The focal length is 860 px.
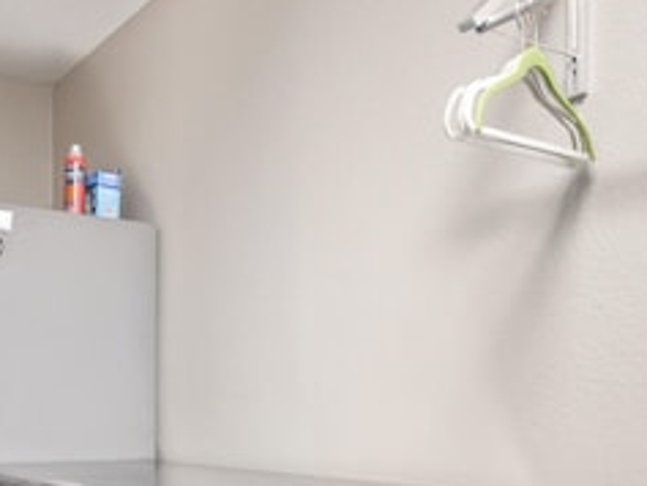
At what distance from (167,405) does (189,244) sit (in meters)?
0.50

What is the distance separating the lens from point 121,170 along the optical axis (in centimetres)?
299

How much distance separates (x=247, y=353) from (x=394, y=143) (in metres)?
0.70

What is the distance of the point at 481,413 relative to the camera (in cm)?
175

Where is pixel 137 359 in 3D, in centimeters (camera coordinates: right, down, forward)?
(-57, 36, 260)

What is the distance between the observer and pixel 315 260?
2.16 meters

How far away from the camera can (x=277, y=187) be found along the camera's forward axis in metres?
2.31

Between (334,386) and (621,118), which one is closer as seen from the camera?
(621,118)

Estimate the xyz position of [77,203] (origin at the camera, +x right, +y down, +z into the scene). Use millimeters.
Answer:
(-794, -133, 2714)

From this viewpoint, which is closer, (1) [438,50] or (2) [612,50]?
(2) [612,50]

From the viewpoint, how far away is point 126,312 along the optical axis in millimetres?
2596

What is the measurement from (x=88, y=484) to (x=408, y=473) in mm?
689

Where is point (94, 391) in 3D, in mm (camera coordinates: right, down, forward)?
(-684, 445, 2482)

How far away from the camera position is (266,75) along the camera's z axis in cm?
239

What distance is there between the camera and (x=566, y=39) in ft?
5.57

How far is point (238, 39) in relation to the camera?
2513mm

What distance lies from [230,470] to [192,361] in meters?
0.42

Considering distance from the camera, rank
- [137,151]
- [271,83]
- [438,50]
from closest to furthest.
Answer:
[438,50] < [271,83] < [137,151]

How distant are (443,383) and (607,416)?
350 mm

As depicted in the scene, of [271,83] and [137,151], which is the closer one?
[271,83]

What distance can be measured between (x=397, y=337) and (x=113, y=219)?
3.54 ft

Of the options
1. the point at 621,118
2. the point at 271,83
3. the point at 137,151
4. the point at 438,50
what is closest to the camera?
the point at 621,118

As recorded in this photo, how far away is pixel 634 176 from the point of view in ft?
5.18
